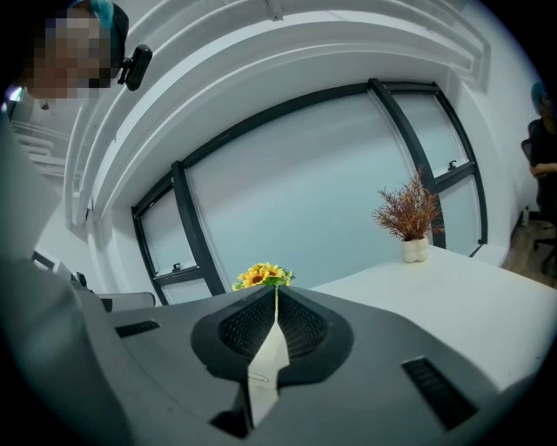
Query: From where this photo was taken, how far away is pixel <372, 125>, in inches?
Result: 25.8
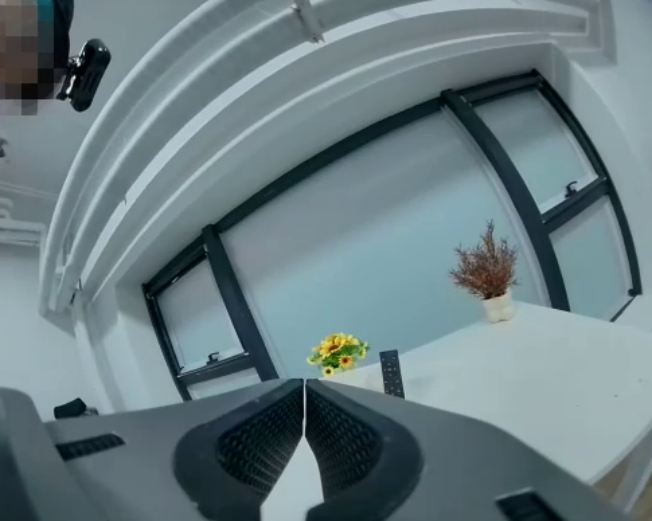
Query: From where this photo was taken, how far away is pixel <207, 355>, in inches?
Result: 48.0
